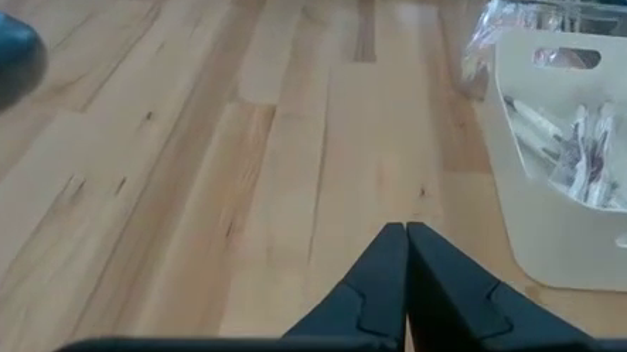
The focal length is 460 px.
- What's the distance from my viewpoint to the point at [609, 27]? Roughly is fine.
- 34 cm
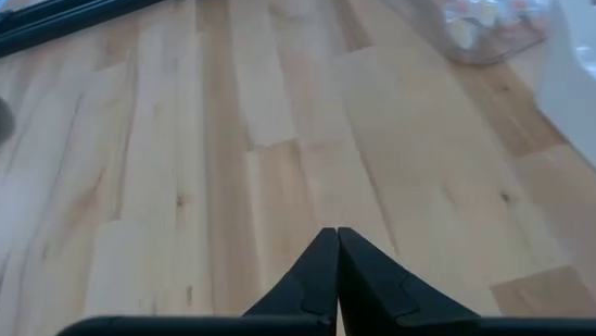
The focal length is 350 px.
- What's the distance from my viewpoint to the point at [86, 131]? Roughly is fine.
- 36 cm
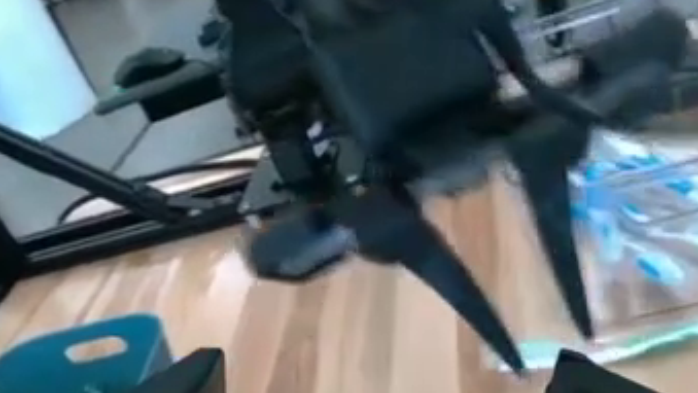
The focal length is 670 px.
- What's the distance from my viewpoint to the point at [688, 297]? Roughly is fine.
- 39 cm
